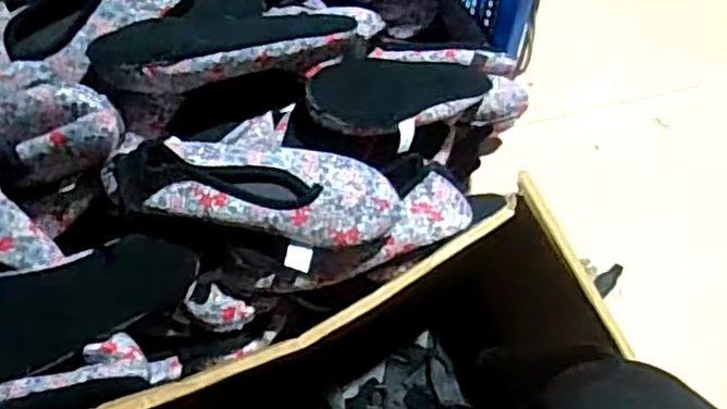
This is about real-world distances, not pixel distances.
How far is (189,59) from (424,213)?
0.26 metres

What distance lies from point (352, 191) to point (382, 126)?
0.10 m

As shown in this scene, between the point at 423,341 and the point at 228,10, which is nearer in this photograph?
the point at 228,10

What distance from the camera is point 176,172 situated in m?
0.62

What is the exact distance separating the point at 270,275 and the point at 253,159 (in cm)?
10.7

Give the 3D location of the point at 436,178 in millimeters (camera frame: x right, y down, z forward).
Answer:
(72, -25, 728)

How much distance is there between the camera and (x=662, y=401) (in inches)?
15.98

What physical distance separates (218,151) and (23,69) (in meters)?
0.19

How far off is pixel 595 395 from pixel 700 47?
1075 millimetres

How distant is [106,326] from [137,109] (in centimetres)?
19.7

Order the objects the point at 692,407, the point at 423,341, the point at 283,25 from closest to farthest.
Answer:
the point at 692,407 < the point at 283,25 < the point at 423,341

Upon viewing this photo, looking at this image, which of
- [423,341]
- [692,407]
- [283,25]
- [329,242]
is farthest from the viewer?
[423,341]

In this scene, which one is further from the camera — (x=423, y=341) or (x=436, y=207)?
(x=423, y=341)

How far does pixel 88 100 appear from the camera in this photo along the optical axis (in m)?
0.61

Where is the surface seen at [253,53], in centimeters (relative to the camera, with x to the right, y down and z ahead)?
(-10.0, -13.6, 66.8)

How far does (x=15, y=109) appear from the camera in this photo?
61.2 centimetres

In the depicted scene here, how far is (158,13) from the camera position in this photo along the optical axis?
69.7 centimetres

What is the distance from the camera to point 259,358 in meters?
0.64

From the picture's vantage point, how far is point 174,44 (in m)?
0.64

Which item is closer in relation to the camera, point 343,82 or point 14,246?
point 14,246

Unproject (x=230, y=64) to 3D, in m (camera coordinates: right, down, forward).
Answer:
(-0.118, -0.124, 0.659)

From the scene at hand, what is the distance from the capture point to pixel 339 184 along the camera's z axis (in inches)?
26.33

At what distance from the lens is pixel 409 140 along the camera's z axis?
74.5 cm
